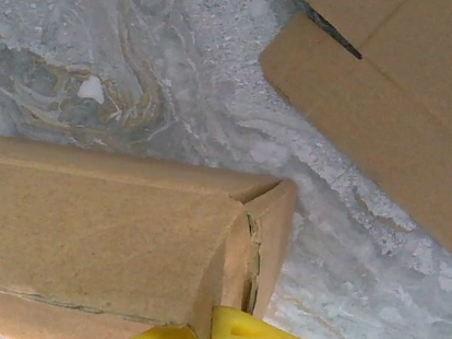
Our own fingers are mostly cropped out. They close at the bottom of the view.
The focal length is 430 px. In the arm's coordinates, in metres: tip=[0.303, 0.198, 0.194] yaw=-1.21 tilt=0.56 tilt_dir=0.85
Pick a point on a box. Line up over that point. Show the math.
Box: at (440, 110)
Going straight down, the gripper lands at: (286, 241)
Error right in the image ≈ 0.087 m
Error up in the image ≈ 0.074 m
Image right, in the arm's axes = (cos(yaw), sin(yaw)) = (cos(-1.21), sin(-1.21)) = (0.353, -0.936)
Image up, in the arm's axes = (-sin(yaw), cos(yaw)) = (0.936, 0.353)
Move = error right × image right + error up × image up = 0.087 × (0.353, -0.936) + 0.074 × (0.936, 0.353) = (0.100, -0.055) m
Goal = tip + move = (0.303, 0.198) + (0.100, -0.055) = (0.403, 0.143) m
Length of the move = √(0.100² + (-0.055)²) = 0.114 m
Already lined up (within 0.02 m)? 0.114 ≥ 0.02, so no
